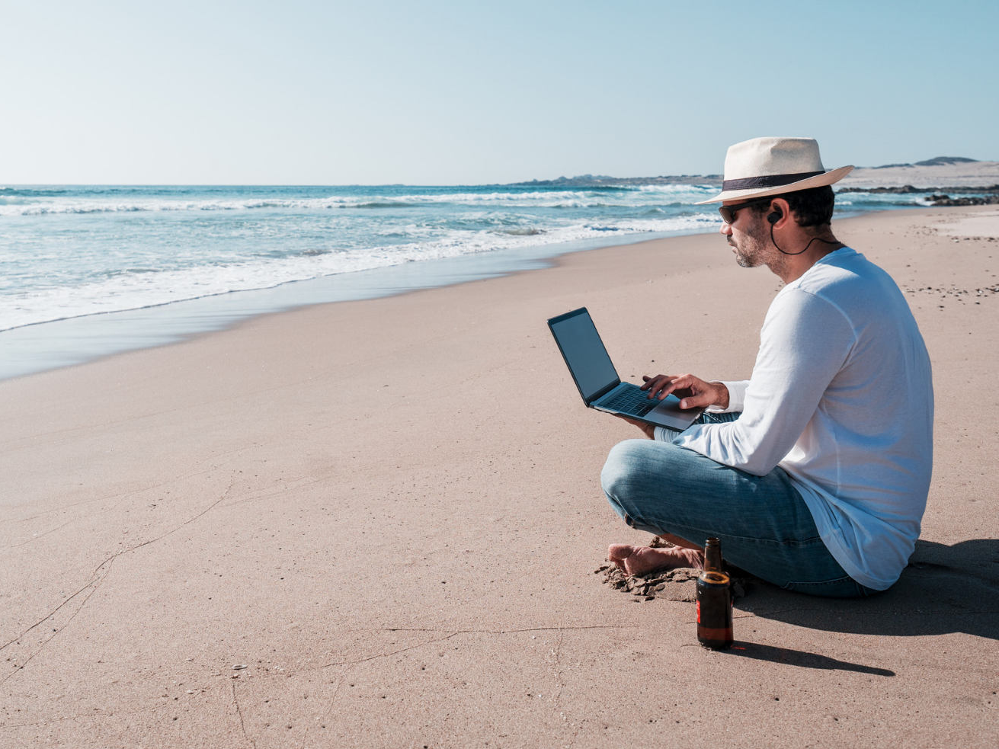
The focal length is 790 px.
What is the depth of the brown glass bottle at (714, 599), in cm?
217.2
